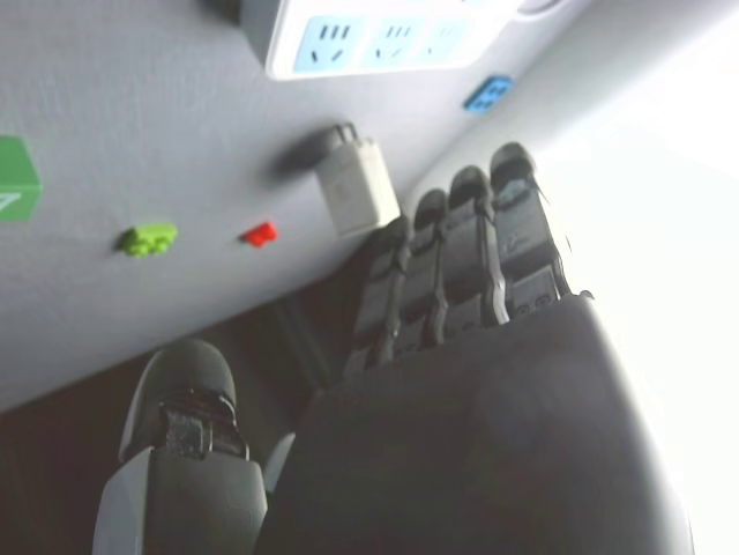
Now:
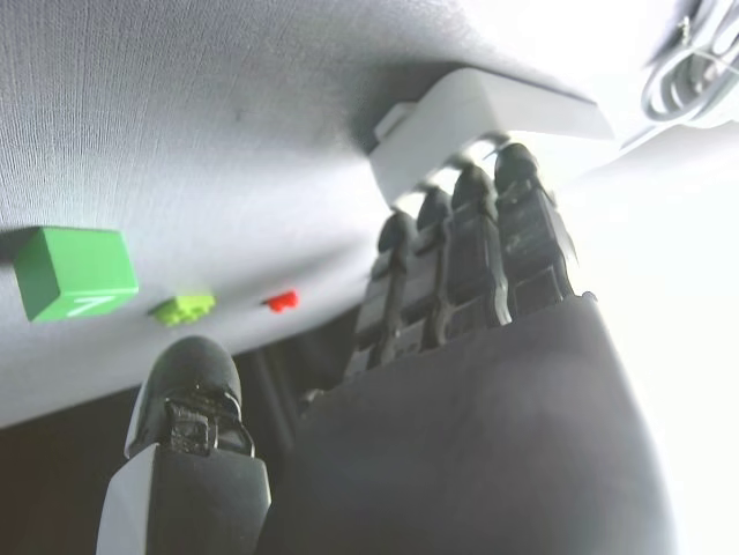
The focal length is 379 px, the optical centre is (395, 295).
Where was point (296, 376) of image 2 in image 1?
[315, 323]
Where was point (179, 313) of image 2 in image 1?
[142, 243]
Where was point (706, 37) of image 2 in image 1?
out of view
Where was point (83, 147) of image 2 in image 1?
out of view
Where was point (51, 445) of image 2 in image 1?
[97, 402]
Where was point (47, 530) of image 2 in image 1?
[108, 473]
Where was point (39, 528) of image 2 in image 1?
[100, 472]
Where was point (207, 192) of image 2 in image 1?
[84, 85]
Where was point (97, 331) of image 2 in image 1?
[76, 269]
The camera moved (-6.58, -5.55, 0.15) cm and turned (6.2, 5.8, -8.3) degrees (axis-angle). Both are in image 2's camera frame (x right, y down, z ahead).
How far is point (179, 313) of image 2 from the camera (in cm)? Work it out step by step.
Match in image 1: (142, 243)
Lens distortion: small
Without the rotation = (142, 243) rotated by (-6.2, -5.8, 8.3) degrees = (95, 241)
Parallax in x = 95 - 179 = -84 px
Pixels from centre = 95 - 395 = -300 px
Depth = (focal length · move right - pixels from centre · move ahead) / parallax = (379 · (-6.58) - (-300) · 0.15) / (-84) = (-2493.82 - (-45)) / (-84) = -2448.82 / (-84) = 29.2 cm
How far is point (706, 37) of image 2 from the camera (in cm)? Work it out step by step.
Match in image 1: out of view, so can't triangulate
Depth by eye ≈ 18.8 cm
